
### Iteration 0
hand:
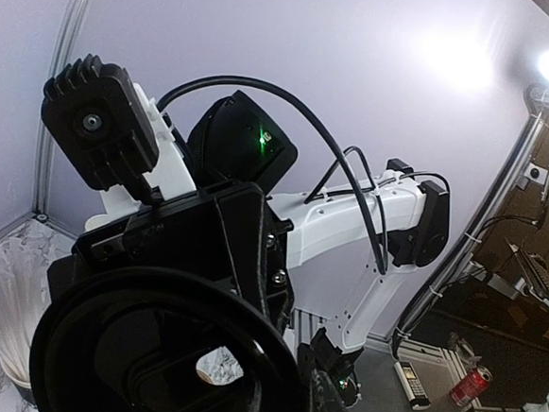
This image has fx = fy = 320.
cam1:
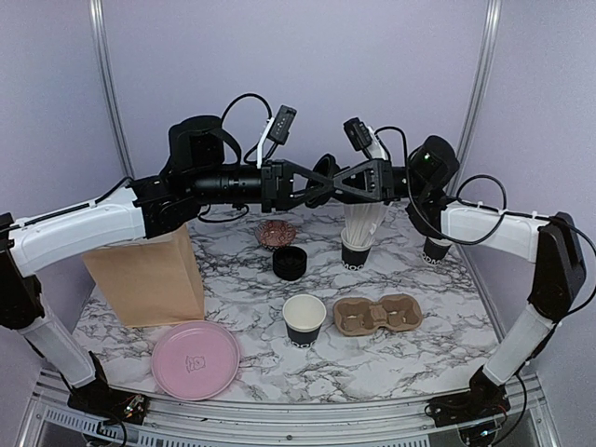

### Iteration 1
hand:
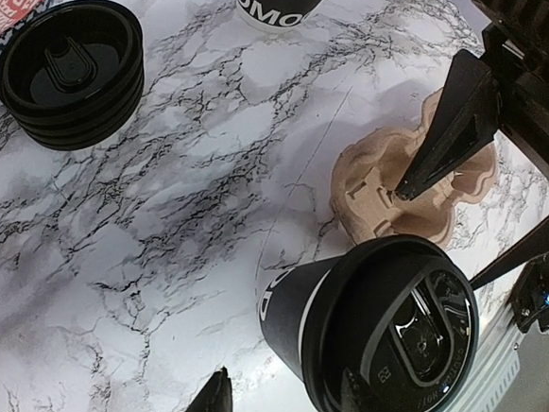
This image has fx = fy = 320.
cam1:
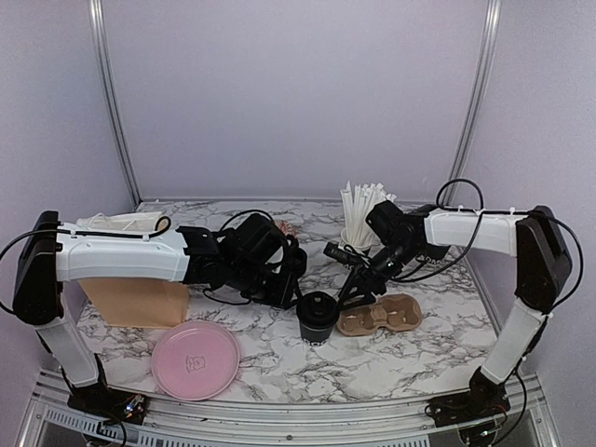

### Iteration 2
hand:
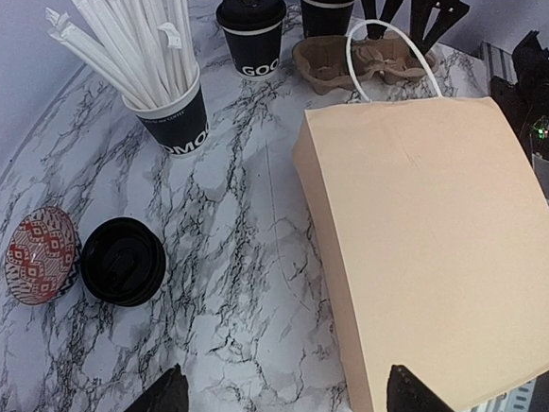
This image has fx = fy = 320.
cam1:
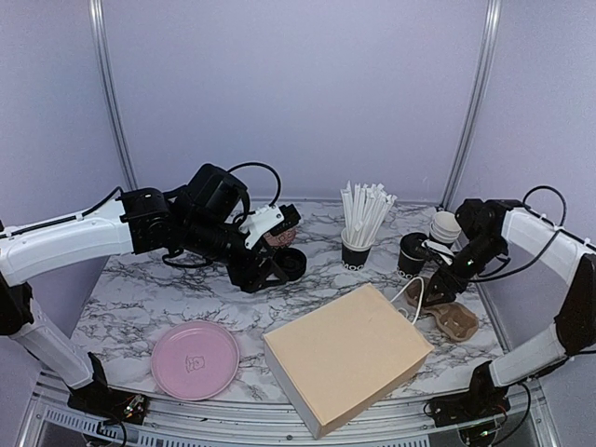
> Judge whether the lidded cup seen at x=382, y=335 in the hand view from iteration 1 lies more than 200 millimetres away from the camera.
no
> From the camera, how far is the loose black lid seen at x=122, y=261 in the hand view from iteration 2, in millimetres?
309 millimetres
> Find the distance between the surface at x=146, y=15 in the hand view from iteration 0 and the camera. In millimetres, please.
543 millimetres
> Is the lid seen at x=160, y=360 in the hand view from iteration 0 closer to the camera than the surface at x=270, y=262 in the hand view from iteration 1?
yes
